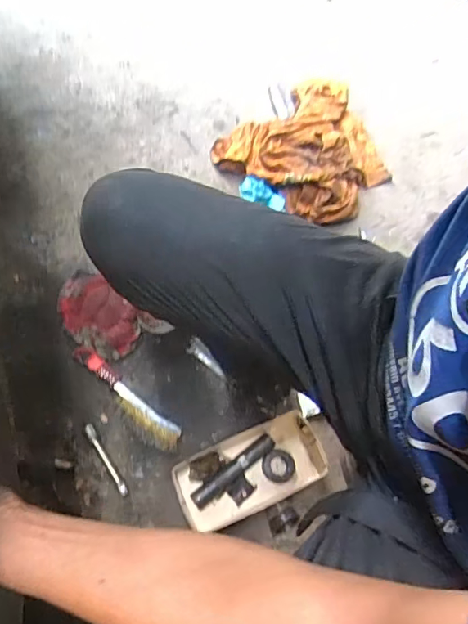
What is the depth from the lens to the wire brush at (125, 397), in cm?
83.7
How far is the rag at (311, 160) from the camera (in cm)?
102.0
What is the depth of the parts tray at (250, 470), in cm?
77.7
